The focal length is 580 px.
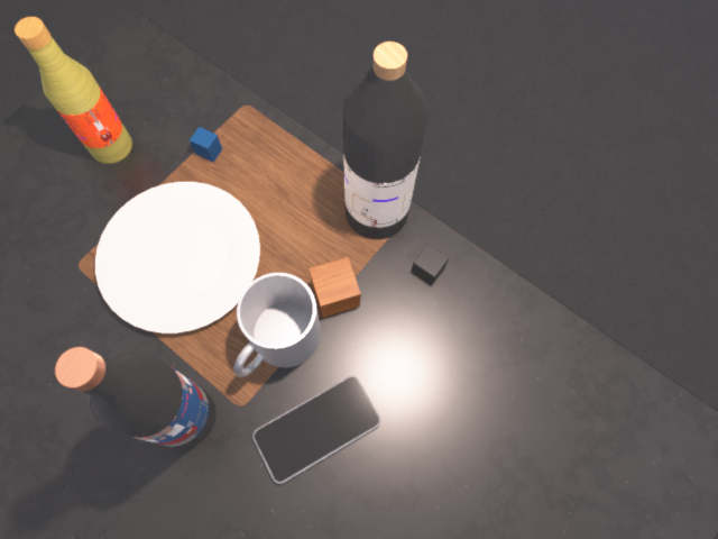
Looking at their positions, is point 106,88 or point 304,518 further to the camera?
point 106,88

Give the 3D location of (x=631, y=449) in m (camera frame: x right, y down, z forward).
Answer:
(0.329, 0.217, 0.706)

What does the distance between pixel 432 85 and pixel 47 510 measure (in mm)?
1398

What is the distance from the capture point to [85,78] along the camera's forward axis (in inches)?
27.96

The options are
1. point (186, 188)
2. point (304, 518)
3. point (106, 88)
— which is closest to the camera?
point (304, 518)

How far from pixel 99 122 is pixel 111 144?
48 millimetres

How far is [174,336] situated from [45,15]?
1.481 m

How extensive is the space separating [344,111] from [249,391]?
14.13 inches

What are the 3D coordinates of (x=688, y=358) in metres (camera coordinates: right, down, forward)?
(0.786, 0.213, 1.396)

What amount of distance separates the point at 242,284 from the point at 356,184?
205mm

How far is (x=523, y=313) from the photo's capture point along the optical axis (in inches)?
30.13

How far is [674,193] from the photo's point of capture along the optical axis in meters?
1.554

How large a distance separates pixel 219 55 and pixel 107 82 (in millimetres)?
878

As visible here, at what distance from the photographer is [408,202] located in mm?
744

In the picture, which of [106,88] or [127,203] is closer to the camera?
[127,203]

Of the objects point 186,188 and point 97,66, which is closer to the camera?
point 186,188

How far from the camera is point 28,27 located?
63.3 cm

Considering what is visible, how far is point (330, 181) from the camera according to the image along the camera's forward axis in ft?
2.726

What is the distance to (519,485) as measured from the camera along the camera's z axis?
2.264 ft

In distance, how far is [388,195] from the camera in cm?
68.3

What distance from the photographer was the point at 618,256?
1488mm

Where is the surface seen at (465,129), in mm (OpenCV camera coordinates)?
(293, -387, 1618)

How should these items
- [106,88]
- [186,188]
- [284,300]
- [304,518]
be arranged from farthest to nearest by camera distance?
[106,88] > [186,188] > [284,300] > [304,518]
